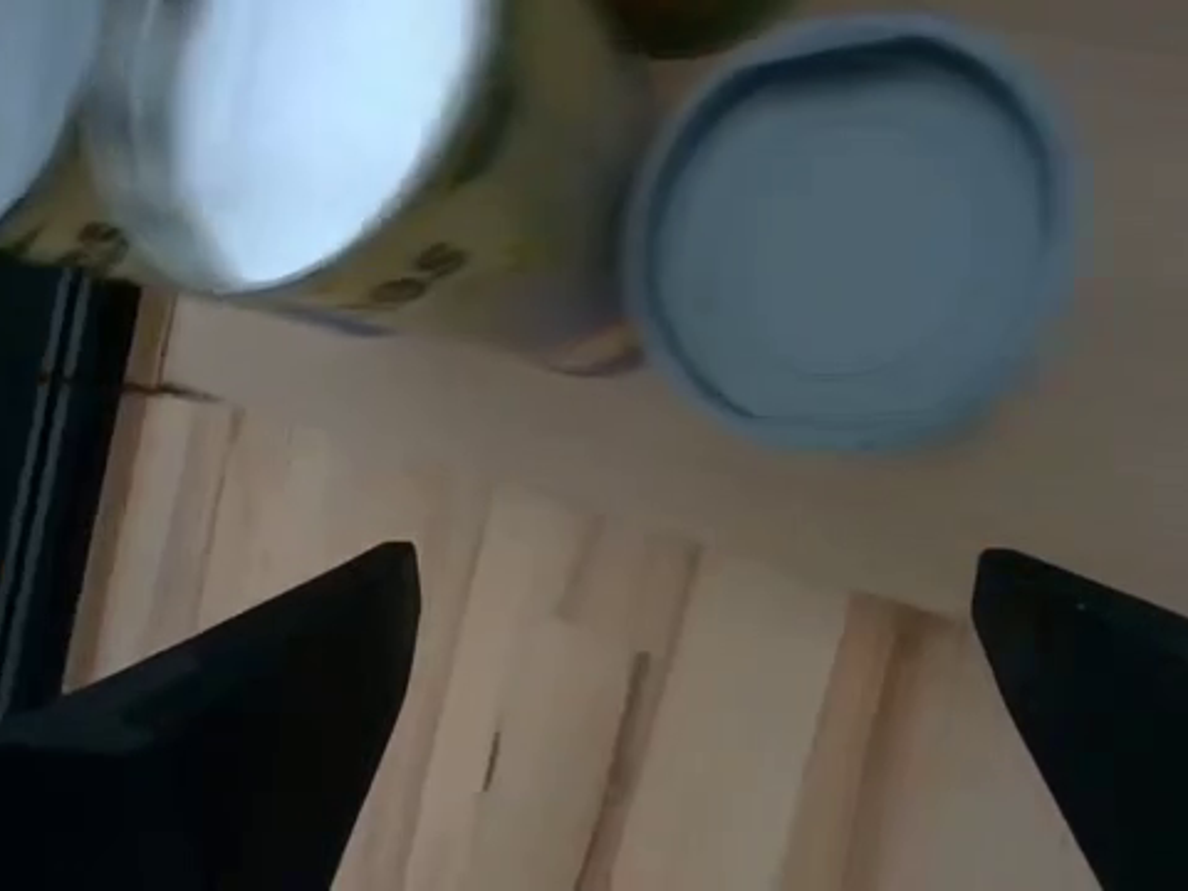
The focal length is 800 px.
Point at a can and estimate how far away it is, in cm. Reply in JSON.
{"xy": [367, 186], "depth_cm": 9.4}
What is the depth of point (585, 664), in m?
0.236
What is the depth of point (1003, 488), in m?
0.157
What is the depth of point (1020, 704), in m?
0.097
